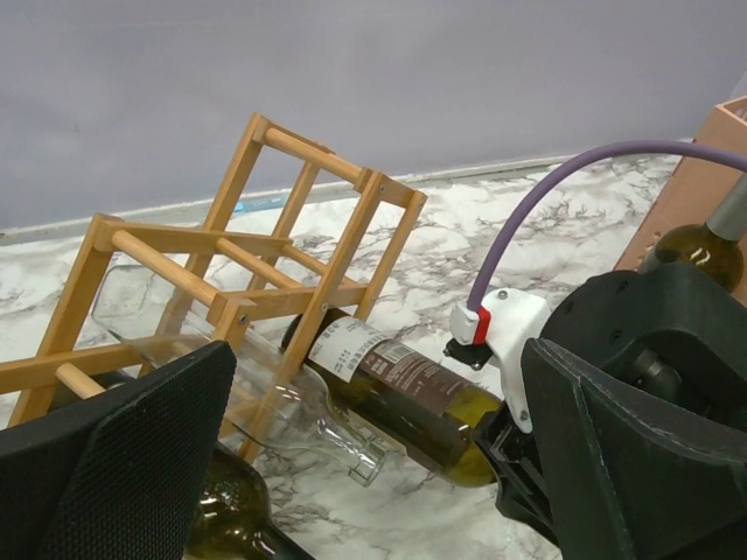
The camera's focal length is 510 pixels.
Q: With the camera turning leftward, would whatever is at the centre of the current view leave the shot later or earlier than the wooden wine rack at (61, 364)?
A: Earlier
Q: Panning which way, left or right, would bring the wine bottle at (234, 530) through the centre of the view before it exits?
A: Left
Q: To set a cup down as far from the wooden wine rack at (61, 364) as possible, which side of the image should it go on, right or left?
A: Right
